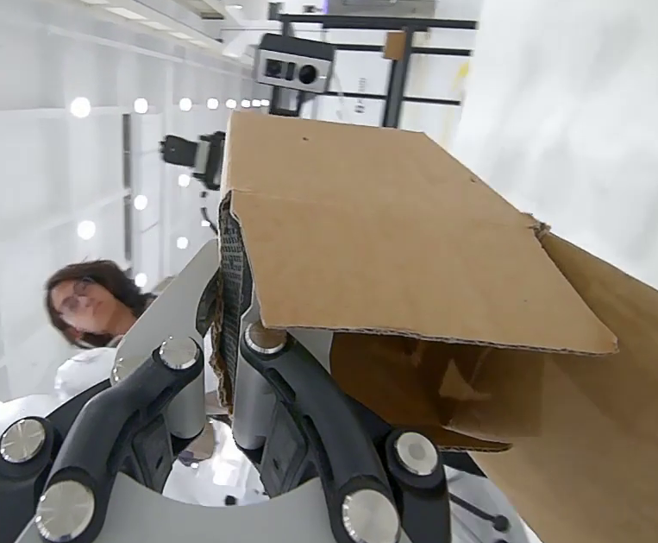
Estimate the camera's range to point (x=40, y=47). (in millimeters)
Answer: 3261 mm
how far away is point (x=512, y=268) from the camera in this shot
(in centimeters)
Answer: 11.1 cm
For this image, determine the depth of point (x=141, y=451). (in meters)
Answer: 0.072 m
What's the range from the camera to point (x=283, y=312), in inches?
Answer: 3.3 in
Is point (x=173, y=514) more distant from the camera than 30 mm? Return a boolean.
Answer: true
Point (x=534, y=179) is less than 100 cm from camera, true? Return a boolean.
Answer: true
